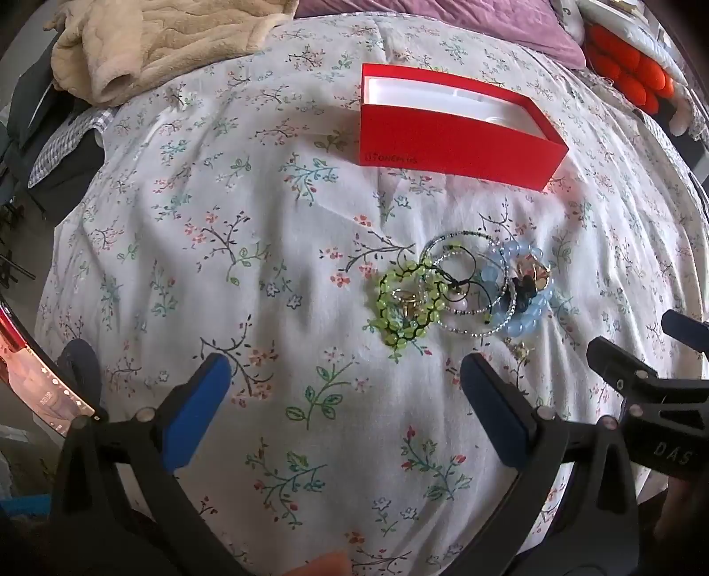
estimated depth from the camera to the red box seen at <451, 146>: 178 millimeters
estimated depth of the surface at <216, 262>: 172 millimeters
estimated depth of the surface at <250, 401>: 132 millimeters
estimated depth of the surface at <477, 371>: 90 millimeters
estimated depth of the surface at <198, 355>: 147 millimeters
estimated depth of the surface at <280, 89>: 261 millimeters
